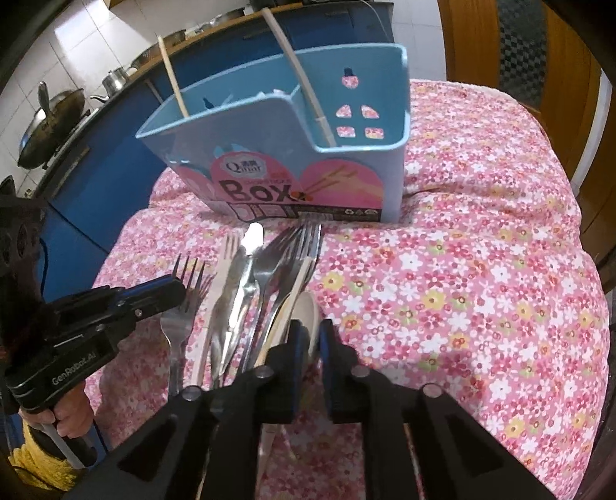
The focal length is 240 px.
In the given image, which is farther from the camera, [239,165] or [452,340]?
[239,165]

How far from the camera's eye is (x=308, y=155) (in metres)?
0.113

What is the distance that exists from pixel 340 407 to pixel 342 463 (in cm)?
5.7

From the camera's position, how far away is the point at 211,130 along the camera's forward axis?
10.4cm

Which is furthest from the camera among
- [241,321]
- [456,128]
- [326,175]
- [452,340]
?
[456,128]

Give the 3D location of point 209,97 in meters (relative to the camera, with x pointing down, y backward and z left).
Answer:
(-0.141, -0.145, 0.082)

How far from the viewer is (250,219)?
0.643ft

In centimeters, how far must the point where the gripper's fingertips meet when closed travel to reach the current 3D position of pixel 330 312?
1.6

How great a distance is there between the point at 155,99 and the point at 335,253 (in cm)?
61.1

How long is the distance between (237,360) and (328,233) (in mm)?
104

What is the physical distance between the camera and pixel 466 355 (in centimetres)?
9.7

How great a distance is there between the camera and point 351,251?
0.149 m

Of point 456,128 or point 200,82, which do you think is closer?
point 200,82

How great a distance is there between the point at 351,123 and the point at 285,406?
174 mm

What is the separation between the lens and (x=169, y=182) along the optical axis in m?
0.299

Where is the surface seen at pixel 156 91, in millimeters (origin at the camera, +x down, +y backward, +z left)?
(-435, -367, 375)

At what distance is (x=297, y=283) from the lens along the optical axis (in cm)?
14.7

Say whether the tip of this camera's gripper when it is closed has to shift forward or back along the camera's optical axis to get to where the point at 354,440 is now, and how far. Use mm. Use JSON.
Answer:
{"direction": "back", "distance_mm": 35}

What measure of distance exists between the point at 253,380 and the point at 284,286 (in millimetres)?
79

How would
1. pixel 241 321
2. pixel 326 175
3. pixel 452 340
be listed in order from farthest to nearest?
1. pixel 241 321
2. pixel 326 175
3. pixel 452 340

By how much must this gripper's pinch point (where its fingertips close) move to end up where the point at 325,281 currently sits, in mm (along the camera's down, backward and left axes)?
(-28, -15, -9)

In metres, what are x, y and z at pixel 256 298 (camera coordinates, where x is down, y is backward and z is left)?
(0.021, -0.154, 0.034)

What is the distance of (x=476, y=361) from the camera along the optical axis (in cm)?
9.3

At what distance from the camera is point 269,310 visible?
146 mm

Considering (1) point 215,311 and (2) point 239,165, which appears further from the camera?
(1) point 215,311

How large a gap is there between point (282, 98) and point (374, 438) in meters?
0.123

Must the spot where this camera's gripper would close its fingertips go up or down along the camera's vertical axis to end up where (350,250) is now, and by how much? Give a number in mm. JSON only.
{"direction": "up", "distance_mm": 47}
